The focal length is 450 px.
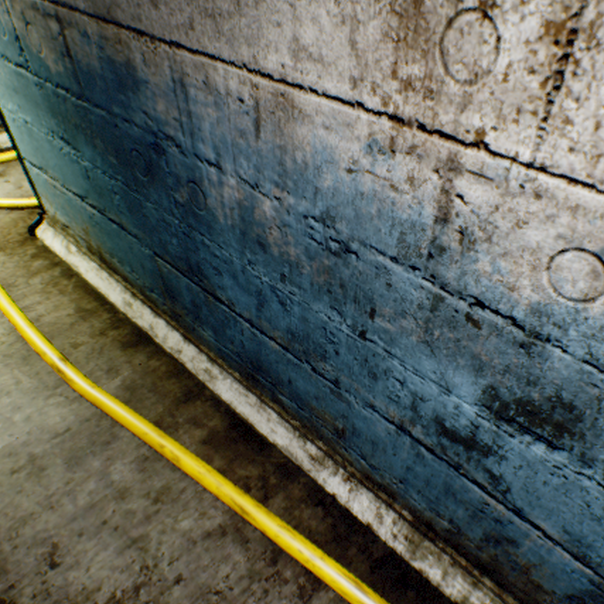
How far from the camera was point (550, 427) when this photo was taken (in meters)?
1.01

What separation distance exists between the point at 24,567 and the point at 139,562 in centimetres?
41

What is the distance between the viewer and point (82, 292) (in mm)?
3051

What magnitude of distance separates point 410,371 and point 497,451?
0.32 metres

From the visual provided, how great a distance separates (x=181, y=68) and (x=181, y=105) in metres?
0.12

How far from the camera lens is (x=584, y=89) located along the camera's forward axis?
660 millimetres

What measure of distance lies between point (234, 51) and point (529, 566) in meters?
1.72

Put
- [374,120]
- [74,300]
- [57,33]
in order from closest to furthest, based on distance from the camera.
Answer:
[374,120] → [57,33] → [74,300]

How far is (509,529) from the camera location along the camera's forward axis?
131cm

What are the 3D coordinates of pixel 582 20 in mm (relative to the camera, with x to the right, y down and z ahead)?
(412, -412, 625)

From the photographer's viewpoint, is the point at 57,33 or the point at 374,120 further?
the point at 57,33

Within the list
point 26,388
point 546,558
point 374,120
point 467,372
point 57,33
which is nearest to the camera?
point 374,120

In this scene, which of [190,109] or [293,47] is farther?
[190,109]

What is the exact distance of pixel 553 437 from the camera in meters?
1.02

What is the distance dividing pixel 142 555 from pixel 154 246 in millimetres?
1315

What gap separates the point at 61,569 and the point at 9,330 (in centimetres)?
151

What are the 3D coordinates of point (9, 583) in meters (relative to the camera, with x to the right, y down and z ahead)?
(-1.06, 1.04, 1.78)

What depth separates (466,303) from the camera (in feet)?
3.37

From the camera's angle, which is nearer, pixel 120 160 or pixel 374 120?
pixel 374 120

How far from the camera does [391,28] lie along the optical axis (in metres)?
0.85

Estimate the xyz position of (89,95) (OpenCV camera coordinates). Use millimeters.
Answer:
(-835, -830, 1948)

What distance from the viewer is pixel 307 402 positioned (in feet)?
6.18

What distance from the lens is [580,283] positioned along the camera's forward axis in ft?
2.63
